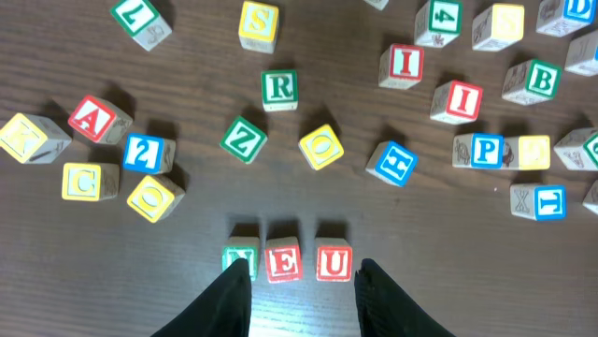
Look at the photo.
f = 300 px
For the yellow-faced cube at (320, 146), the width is 0.030 m.
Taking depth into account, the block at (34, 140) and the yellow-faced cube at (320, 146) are 0.234 m apart.
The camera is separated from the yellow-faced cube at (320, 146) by 0.260 m.
